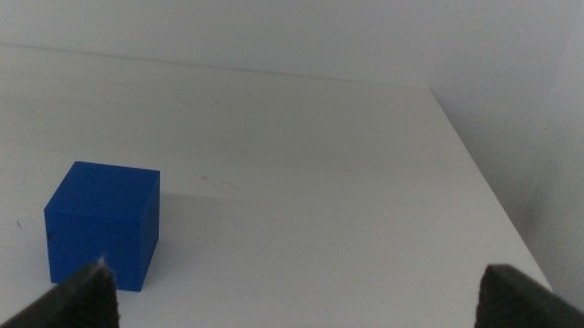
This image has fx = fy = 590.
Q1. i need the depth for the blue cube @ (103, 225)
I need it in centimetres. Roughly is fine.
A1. about 31 centimeters

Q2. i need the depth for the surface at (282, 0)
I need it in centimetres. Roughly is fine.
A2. about 62 centimeters

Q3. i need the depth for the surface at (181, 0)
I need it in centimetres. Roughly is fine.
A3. about 61 centimeters

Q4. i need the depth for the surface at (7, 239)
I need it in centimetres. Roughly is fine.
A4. about 36 centimeters

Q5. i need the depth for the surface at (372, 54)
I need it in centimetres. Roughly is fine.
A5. about 66 centimeters

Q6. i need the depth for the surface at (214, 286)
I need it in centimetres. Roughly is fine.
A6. about 35 centimeters

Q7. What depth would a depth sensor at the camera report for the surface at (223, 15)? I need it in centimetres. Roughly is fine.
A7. about 62 centimeters

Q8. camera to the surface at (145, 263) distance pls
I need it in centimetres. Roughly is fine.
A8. about 34 centimeters

